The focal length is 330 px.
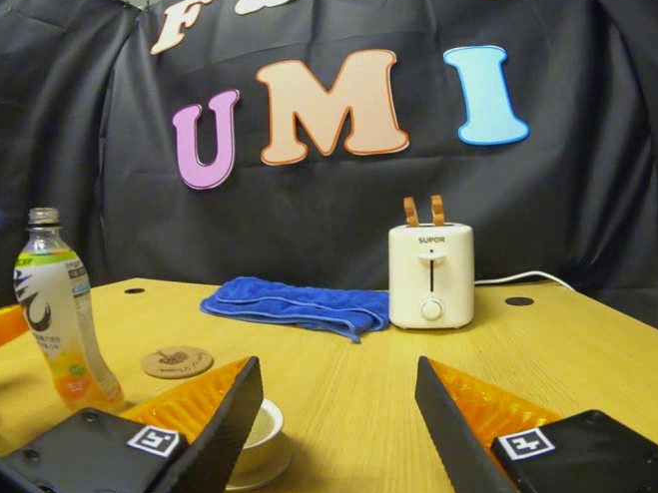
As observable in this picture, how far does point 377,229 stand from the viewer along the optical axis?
786 mm

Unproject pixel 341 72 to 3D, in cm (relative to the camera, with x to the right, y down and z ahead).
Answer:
(2.9, -54.1, 75.8)

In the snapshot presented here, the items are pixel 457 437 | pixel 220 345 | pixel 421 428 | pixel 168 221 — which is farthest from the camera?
pixel 168 221

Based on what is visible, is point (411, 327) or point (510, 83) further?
point (510, 83)

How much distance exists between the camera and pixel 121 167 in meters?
1.019

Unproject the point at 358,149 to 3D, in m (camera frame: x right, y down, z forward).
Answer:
(0.074, -0.277, 0.766)

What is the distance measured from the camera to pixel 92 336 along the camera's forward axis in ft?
0.562

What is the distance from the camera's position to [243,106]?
864 millimetres

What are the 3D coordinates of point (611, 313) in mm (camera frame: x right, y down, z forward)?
(456, 138, 360)

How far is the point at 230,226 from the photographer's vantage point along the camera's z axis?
0.911 metres

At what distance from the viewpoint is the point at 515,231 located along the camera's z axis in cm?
61.4

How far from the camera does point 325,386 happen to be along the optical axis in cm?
31.6

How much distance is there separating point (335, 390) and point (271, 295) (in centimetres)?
30.1

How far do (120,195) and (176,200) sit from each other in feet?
0.997

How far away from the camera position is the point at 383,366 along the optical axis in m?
0.355

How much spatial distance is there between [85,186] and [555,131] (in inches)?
61.12

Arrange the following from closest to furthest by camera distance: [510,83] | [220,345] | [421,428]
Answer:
[421,428] < [220,345] < [510,83]

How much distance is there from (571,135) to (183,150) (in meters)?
1.128

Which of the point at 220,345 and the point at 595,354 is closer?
the point at 595,354

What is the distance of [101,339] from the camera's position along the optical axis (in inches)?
16.15

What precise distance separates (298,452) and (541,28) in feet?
3.552

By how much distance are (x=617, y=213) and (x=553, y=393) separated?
0.558 m
